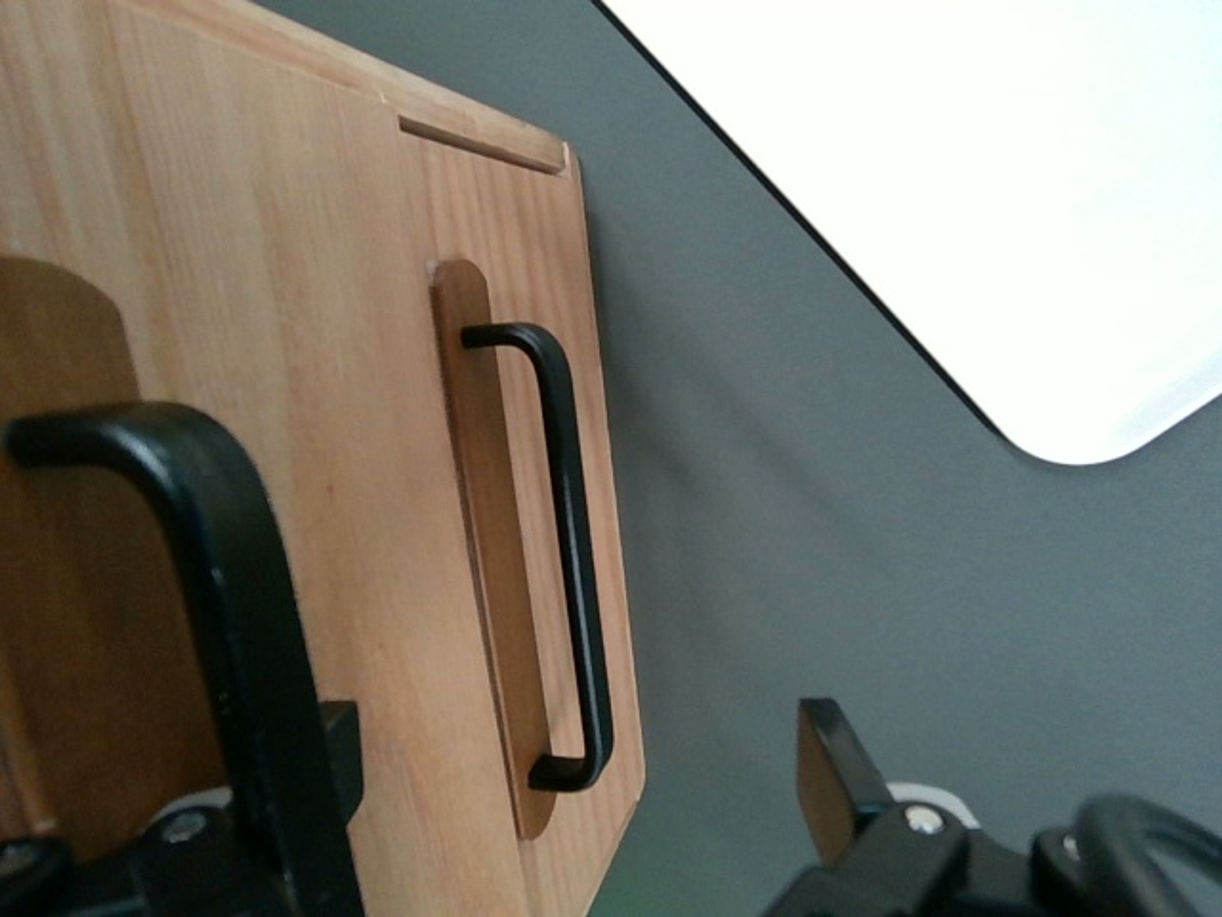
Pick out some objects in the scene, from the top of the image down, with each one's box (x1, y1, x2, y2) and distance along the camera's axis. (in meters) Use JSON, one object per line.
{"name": "wooden cabinet", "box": [0, 0, 643, 917], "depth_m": 0.156}
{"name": "white board", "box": [605, 0, 1222, 464], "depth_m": 0.286}

